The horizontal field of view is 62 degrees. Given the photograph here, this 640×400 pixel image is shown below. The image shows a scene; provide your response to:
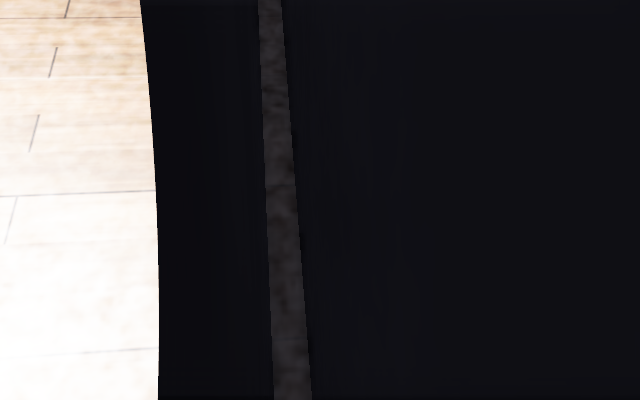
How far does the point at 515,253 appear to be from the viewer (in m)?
0.165

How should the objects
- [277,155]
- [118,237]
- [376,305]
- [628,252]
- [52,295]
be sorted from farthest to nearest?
1. [277,155]
2. [118,237]
3. [52,295]
4. [376,305]
5. [628,252]

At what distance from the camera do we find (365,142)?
0.404m

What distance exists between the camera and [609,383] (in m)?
0.121

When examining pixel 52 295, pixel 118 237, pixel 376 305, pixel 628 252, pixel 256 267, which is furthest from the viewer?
pixel 118 237

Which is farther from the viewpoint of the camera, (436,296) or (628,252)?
(436,296)

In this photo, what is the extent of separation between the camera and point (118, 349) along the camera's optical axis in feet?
3.789

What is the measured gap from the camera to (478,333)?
0.648ft

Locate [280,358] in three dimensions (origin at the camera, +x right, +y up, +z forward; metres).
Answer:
(-0.087, -0.348, 1.165)

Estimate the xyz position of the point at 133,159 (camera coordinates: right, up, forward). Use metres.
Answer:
(-0.505, 0.110, 1.438)

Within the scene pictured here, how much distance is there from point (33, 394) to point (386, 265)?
1.042 meters

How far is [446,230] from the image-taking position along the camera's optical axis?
228mm

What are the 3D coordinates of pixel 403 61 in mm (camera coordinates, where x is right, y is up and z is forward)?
(45, 75, 286)

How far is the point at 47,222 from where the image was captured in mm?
1316

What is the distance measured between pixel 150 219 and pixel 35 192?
0.311 meters

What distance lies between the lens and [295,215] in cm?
137.0

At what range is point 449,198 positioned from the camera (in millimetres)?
223

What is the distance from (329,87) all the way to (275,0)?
137.5cm

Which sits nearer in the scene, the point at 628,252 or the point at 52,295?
the point at 628,252

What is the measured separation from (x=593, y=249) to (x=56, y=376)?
122.3cm

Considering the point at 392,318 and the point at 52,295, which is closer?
the point at 392,318

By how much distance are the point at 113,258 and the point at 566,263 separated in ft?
4.174

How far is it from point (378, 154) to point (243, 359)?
0.299 meters
